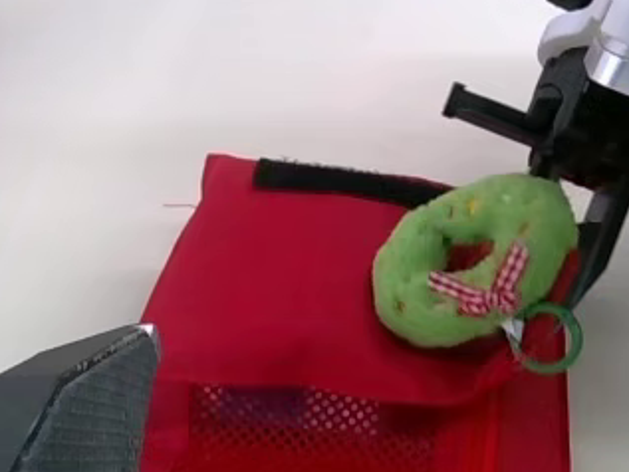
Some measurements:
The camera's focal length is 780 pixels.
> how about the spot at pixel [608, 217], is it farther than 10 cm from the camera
yes
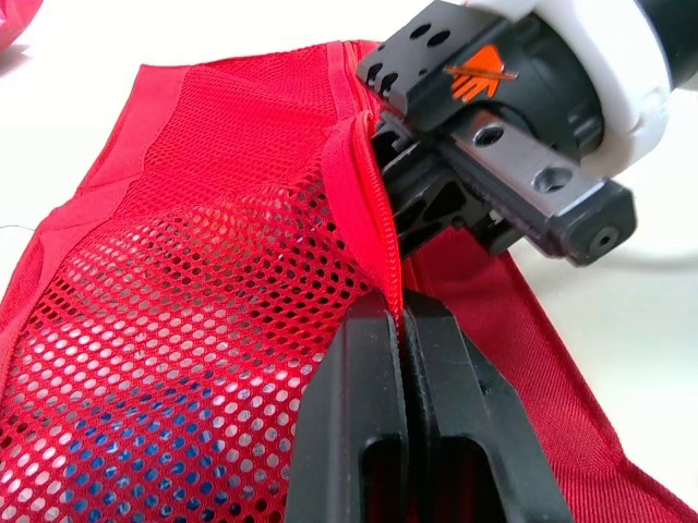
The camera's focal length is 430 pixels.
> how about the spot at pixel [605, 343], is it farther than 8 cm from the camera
yes
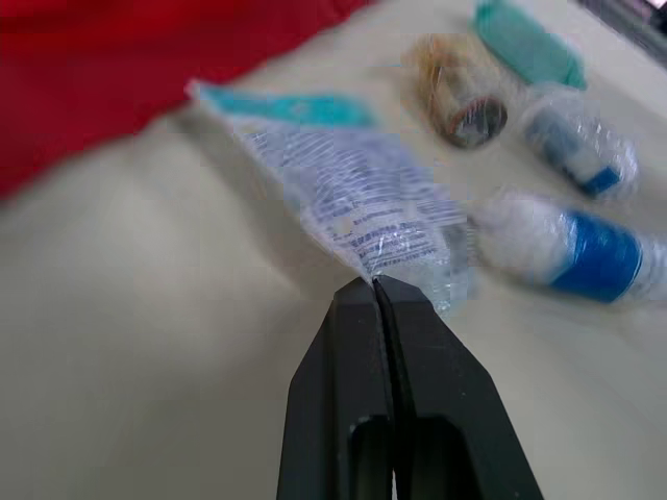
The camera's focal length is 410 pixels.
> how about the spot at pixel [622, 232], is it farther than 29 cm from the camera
no
